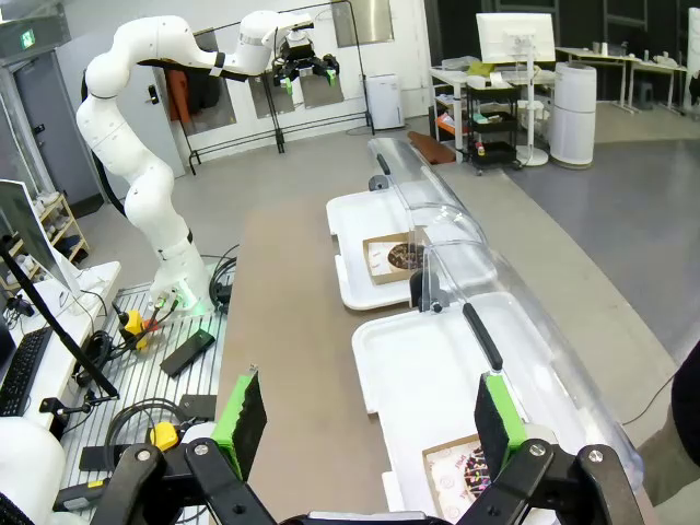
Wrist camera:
Can you tell me which is farther away, the spot at pixel <100, 111> or the spot at pixel <643, 118>?
Options: the spot at pixel <100, 111> | the spot at pixel <643, 118>
the spot at pixel <643, 118>
How far is the spot at pixel <655, 98> from the spot at pixel <100, 111>?
Options: 24.64 m | 12.49 m | 6.34 m
6.34 m
Guess how far the spot at pixel <259, 326> is from the lens.
Options: 0.76 m | 0.10 m | 0.19 m | 0.38 m
0.76 m
Work out which of the spot at pixel <613, 91> and the spot at pixel <139, 50> is closer to the camera.
Options: the spot at pixel <613, 91> | the spot at pixel <139, 50>
the spot at pixel <139, 50>
From where this photo was taken, how far away is the spot at pixel <617, 280>?
Options: 1.88 m | 1.21 m
1.88 m
Q: distance between the spot at pixel <613, 91> and the spot at pixel <617, 280>?
Options: 8.15 m | 3.88 m | 17.10 m | 1.85 m
3.88 m
Estimate depth: the spot at pixel <655, 98>.
Options: 6.39 m | 2.62 m | 1.67 m | 4.09 m
4.09 m
